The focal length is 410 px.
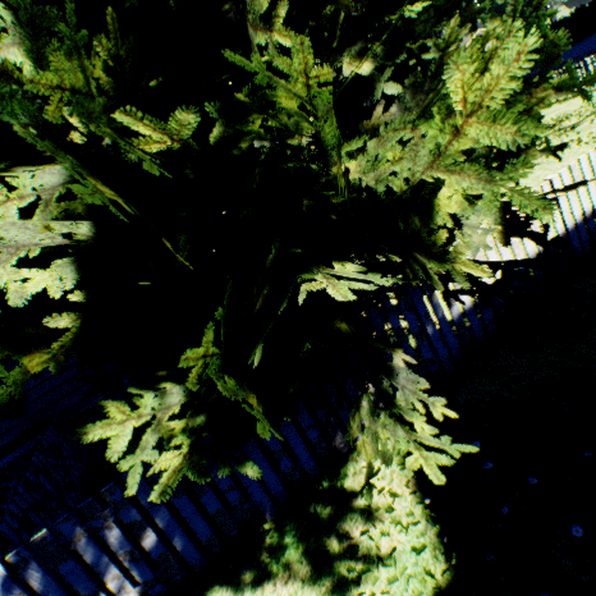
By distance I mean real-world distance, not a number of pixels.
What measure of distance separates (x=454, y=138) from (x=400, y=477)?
11.9ft

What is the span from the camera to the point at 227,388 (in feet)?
8.18

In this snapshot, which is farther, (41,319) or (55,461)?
(55,461)

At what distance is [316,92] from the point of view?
201 cm

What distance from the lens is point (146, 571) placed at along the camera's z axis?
4.52 m

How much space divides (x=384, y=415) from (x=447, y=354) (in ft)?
8.25

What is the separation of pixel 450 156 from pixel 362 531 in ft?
11.7

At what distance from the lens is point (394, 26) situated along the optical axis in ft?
12.5

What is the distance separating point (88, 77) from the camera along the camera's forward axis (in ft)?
7.04

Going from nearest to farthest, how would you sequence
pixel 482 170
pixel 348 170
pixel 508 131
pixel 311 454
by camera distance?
pixel 508 131
pixel 482 170
pixel 348 170
pixel 311 454

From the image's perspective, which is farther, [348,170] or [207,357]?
[348,170]

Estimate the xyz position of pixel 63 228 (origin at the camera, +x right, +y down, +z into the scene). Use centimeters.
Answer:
(-174, -53, 306)

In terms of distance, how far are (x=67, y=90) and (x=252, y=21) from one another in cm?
164

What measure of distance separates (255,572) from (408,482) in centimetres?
182

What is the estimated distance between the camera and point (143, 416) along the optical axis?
10.8 ft

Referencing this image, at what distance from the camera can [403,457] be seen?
15.6ft

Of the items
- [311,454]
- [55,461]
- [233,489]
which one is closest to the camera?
[233,489]

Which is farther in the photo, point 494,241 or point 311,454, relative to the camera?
point 494,241

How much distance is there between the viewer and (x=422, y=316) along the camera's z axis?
5.30 metres

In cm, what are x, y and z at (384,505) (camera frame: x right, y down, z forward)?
(88, 207, 427)

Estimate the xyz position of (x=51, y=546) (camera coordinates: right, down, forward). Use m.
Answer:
(-2.33, 2.34, 4.16)

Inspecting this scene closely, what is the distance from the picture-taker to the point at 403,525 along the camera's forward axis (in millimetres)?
3987

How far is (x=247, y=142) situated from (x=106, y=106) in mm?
929
